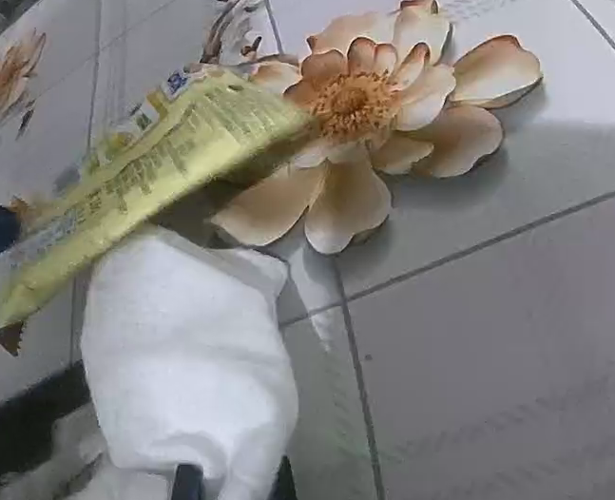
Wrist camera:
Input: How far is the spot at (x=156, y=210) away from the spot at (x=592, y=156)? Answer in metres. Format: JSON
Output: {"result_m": 0.114}
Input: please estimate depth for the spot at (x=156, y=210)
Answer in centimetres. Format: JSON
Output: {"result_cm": 15.0}
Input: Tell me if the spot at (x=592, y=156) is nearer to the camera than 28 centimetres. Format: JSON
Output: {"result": true}
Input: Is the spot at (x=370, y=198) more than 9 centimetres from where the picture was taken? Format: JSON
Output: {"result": true}
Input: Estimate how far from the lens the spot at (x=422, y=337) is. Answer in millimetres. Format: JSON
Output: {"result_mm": 134}
